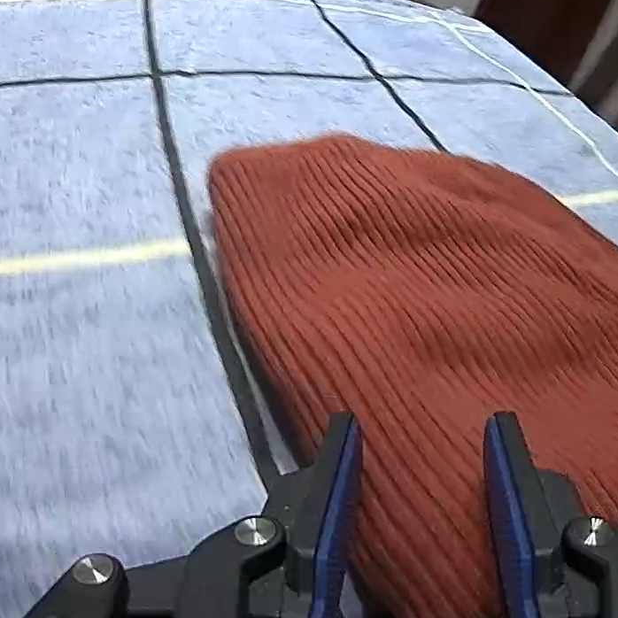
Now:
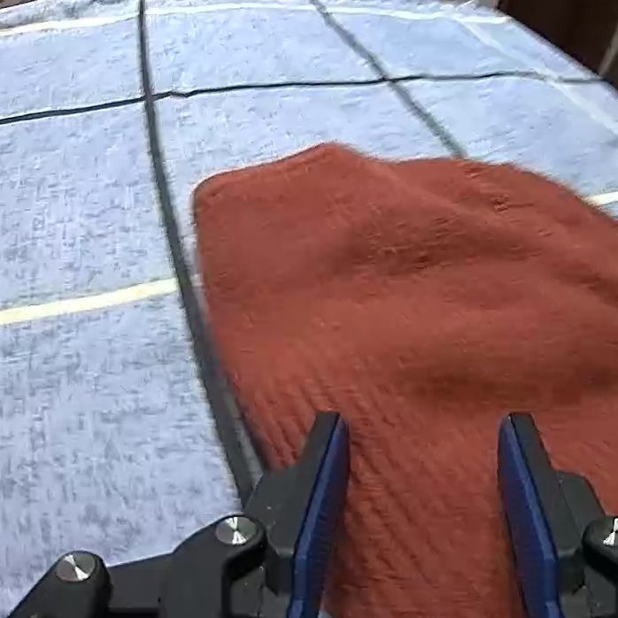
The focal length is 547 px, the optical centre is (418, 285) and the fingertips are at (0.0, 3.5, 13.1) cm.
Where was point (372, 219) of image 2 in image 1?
[373, 201]
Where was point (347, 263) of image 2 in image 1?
[350, 239]
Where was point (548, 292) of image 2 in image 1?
[528, 280]
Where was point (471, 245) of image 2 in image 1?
[461, 233]
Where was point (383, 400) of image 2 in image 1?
[382, 361]
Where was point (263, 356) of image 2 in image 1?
[273, 314]
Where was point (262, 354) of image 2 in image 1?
[272, 313]
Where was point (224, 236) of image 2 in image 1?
[237, 206]
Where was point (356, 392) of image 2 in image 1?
[358, 353]
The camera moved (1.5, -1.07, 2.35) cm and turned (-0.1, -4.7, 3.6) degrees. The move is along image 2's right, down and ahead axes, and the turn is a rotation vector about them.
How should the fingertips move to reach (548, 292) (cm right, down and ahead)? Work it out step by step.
Match in image 1: (528, 280)
Lens distortion: small
With the camera's turn undone = (528, 280) rotated by (0.1, 4.7, -3.6) degrees = (575, 270)
Parallax in x = 575 − 548 = 27 px
Pixels from centre = 575 − 418 = 157 px
Depth = (focal length × move right − pixels from centre × move ahead) ÷ parallax = (547 × 1.5 − 157 × 2.35) ÷ 27 = (820.5 − 368.95) ÷ 27 = 451.55 ÷ 27 = 16.7 cm
Right of the camera = (x − centre x) × depth ÷ focal length = (548 − 418) × 16.7 ÷ 547 = 4.0 cm
Down from the camera = (y − centre y) × depth ÷ focal length = (292 − 285) × 16.7 ÷ 547 = 0.2 cm
Offset = (right, down, depth) − fingertips = (4.0, 0.2, 16.7) − (0.0, 3.5, 13.1) = (4.0, -3.3, 3.6) cm
Between the fingers? no
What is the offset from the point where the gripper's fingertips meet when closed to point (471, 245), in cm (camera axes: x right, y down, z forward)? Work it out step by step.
Match in image 1: (461, 233)
Lens distortion: small
With the camera's turn undone = (461, 233) rotated by (0.1, 4.7, -3.6) degrees = (503, 227)
Parallax in x = 503 − 471 = 32 px
Pixels from centre = 503 − 418 = 85 px
Depth = (focal length × move right − pixels from centre × move ahead) ÷ parallax = (547 × 1.5 − 85 × 2.35) ÷ 32 = (820.5 − 199.75) ÷ 32 = 620.75 ÷ 32 = 19.4 cm
Right of the camera = (x − centre x) × depth ÷ focal length = (471 − 418) × 19.4 ÷ 547 = 1.9 cm
Down from the camera = (y − centre y) × depth ÷ focal length = (245 − 285) × 19.4 ÷ 547 = -1.4 cm
Offset = (right, down, depth) − fingertips = (1.9, -1.4, 19.4) − (0.0, 3.5, 13.1) = (1.9, -4.9, 6.3) cm
Between the fingers? no
